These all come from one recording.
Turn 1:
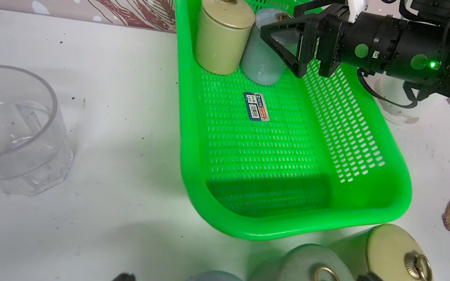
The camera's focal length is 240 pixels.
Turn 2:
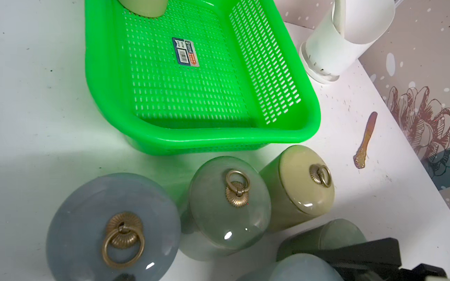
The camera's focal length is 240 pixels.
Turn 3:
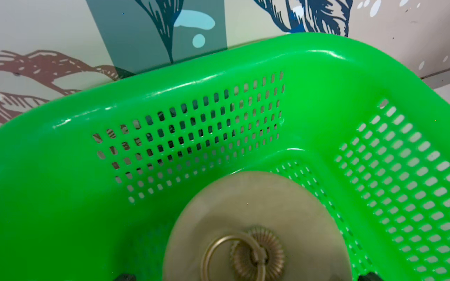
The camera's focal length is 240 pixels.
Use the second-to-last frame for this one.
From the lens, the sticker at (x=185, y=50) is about 39 cm away.
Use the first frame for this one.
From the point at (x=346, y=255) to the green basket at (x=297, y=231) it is 9 cm.
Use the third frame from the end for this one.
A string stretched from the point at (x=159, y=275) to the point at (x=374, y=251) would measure 21 cm.
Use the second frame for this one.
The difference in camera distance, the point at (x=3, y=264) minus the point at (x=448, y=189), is -38 cm.
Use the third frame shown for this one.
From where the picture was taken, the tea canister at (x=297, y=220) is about 10 cm away.
